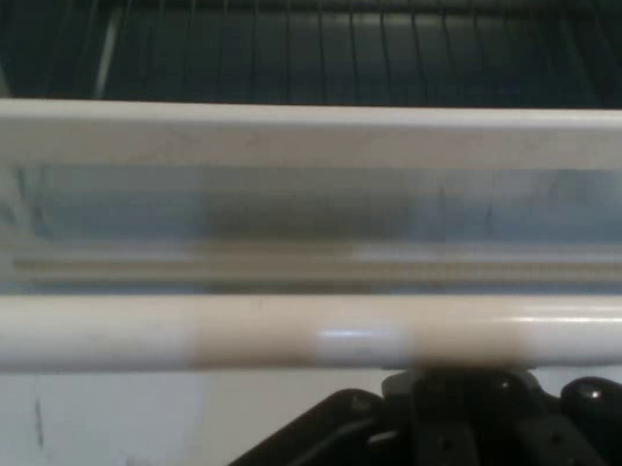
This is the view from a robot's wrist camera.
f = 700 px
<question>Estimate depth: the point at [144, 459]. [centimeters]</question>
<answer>about 36.4 centimeters</answer>
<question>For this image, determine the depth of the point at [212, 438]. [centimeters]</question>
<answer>about 37.2 centimeters</answer>
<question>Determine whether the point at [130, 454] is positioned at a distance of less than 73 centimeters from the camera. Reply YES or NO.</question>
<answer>YES</answer>
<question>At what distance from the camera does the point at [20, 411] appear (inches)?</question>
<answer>about 14.8 inches</answer>
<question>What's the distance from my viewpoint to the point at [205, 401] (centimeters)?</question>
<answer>about 38.4 centimeters</answer>
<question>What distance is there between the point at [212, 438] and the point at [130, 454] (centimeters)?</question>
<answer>about 4.2 centimeters</answer>
